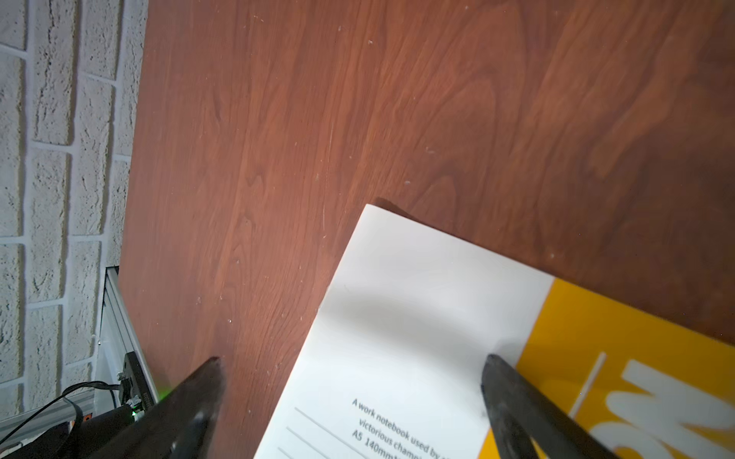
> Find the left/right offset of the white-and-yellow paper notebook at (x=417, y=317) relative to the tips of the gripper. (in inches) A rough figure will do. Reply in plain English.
The lateral move that lines the hand up with the white-and-yellow paper notebook at (x=417, y=317) is 1 in to the right.
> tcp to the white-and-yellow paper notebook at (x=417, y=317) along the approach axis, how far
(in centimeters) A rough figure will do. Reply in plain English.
The along-axis distance from the fingertips to the white-and-yellow paper notebook at (x=417, y=317) works out to 2 cm.
